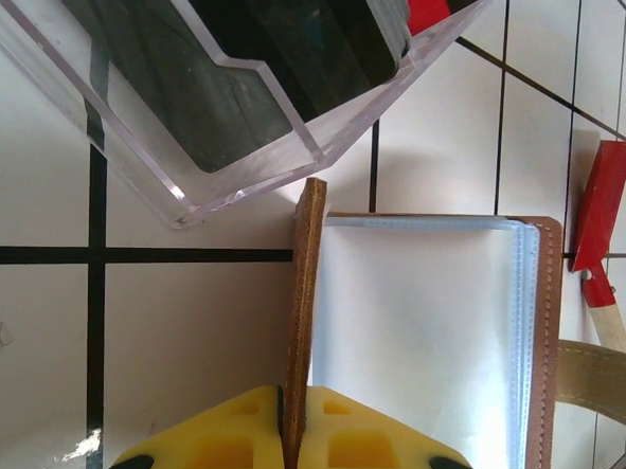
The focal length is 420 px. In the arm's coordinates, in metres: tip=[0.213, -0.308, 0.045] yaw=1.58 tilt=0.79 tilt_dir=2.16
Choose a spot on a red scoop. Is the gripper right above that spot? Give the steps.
Red scoop: pixel (596, 206)
Spot straight below the gripper: (208, 367)
Gap right in the image ≈ 0.291 m
Gap up in the image ≈ 0.055 m
Image right, in the arm's axes = (cos(yaw), sin(yaw)) = (cos(1.58), sin(1.58)) = (-0.009, 1.000)
Image up, in the arm's axes = (-sin(yaw), cos(yaw)) = (-1.000, -0.009)
Move = gap right × image right + gap up × image up = 0.291 × (-0.009, 1.000) + 0.055 × (-1.000, -0.009) = (-0.058, 0.291) m
Target = tip + move = (0.213, -0.308) + (-0.058, 0.291) = (0.155, -0.017) m
Length of the move = √((-0.058)² + 0.291²) = 0.297 m
Lined up (within 0.02 m)? 0.297 ≥ 0.02, so no
